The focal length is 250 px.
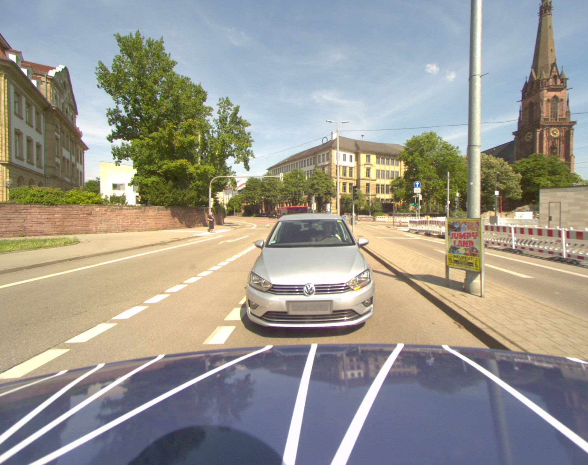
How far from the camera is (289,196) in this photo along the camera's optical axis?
257ft

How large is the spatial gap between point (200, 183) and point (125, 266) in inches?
744

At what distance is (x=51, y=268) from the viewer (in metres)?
9.45

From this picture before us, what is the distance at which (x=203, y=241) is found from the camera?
17379 mm

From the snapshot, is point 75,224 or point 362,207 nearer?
point 75,224

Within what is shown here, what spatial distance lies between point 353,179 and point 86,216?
6255 cm

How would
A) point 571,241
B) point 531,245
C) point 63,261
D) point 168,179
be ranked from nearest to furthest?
point 571,241 < point 63,261 < point 531,245 < point 168,179

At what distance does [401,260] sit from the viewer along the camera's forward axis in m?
7.90

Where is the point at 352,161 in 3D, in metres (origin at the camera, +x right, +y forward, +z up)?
(17.40, 71.55, 20.78)

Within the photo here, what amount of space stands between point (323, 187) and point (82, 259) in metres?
52.3

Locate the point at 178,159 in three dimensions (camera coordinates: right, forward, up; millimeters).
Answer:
(-11777, 27084, 7635)

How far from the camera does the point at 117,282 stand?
23.8 feet

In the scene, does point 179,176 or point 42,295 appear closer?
point 42,295

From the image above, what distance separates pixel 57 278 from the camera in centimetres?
800

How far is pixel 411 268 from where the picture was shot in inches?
267

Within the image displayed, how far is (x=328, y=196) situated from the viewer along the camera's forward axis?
6068 centimetres

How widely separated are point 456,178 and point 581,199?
46.9 metres

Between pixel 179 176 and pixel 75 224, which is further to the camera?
pixel 179 176

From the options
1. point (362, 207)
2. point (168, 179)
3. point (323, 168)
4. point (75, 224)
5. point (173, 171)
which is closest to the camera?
point (75, 224)

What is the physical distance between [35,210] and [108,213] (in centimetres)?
397

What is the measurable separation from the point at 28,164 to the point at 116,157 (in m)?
9.55

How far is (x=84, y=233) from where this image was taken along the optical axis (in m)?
20.3

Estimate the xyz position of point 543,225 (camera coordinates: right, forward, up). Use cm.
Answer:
(1301, 1213, 35)
